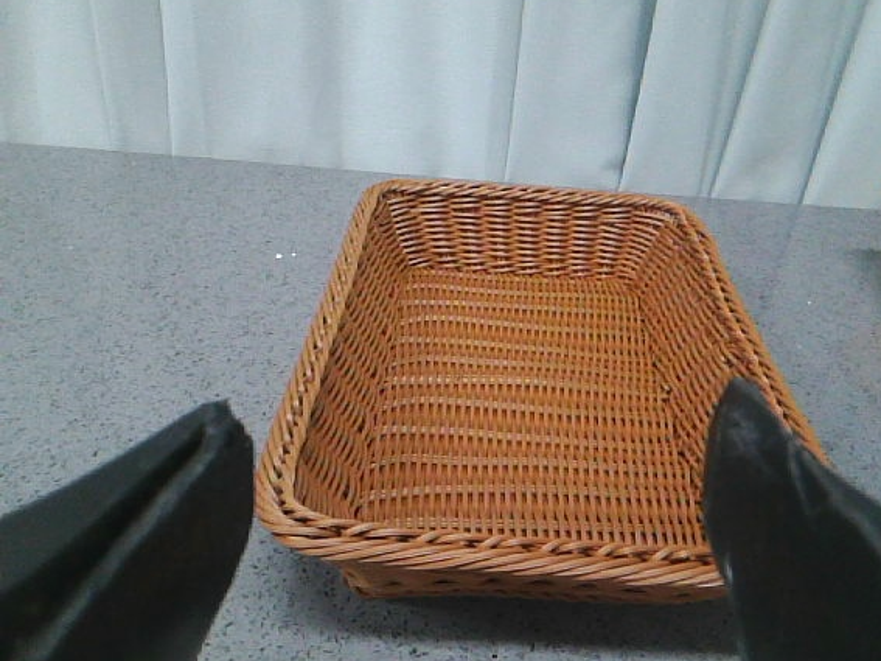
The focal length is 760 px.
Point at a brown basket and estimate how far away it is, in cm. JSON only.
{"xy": [522, 352], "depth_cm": 48.4}
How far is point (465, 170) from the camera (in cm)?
74.4
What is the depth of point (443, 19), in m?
0.67
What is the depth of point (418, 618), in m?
0.33
